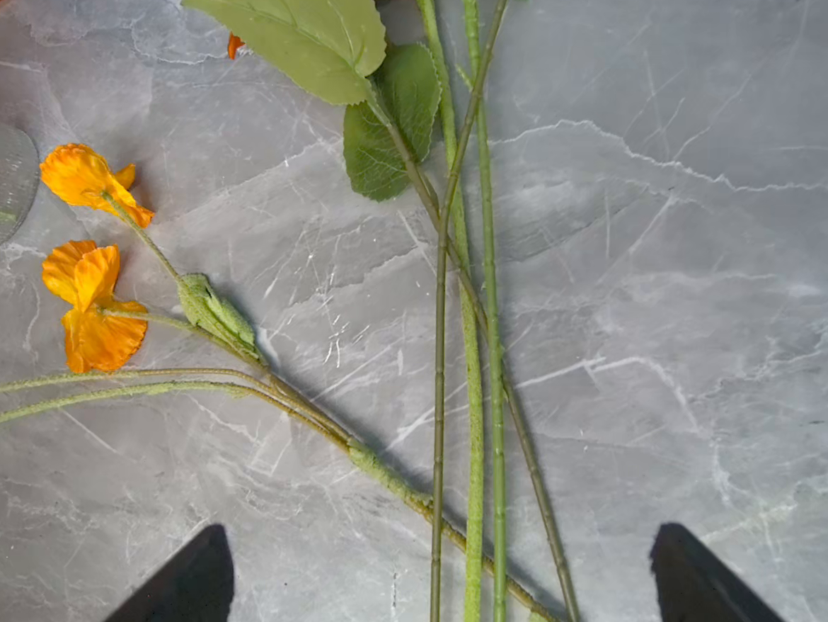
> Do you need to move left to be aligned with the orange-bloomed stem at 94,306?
yes
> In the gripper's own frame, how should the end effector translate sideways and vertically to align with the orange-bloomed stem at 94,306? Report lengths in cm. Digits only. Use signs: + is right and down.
-20.1, 5.4
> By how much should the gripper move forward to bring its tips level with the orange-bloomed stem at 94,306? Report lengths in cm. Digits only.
18.3
